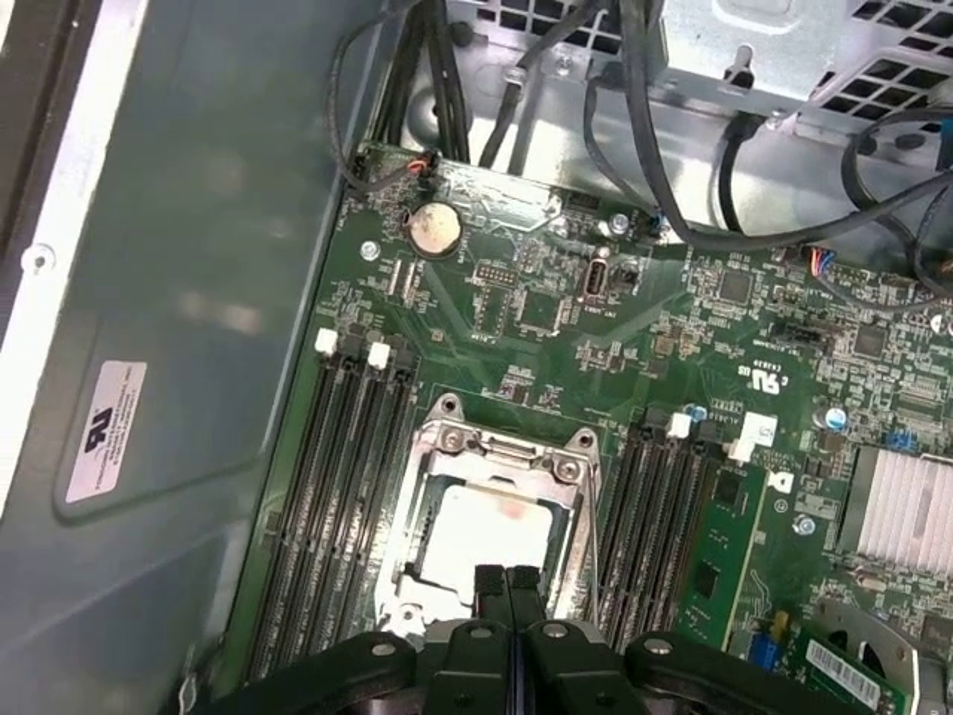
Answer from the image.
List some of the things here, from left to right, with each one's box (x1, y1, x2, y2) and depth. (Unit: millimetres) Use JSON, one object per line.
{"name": "green expansion card", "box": [216, 162, 953, 693], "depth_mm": 235}
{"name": "black cable", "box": [326, 0, 421, 192], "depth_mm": 201}
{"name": "black cable", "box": [371, 7, 421, 144], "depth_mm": 253}
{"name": "black cable", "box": [426, 0, 457, 159], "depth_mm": 248}
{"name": "black cable", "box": [430, 0, 471, 164], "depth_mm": 247}
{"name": "black cable", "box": [479, 0, 605, 168], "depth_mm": 230}
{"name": "black cable", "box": [582, 76, 657, 214], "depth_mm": 252}
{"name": "black cable", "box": [619, 0, 953, 252], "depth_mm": 169}
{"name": "black cable", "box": [718, 112, 764, 234], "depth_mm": 245}
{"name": "silver heatsink", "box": [840, 447, 953, 575], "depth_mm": 221}
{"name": "black cable", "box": [841, 109, 953, 296], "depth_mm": 225}
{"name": "black cable", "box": [914, 189, 953, 265], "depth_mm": 246}

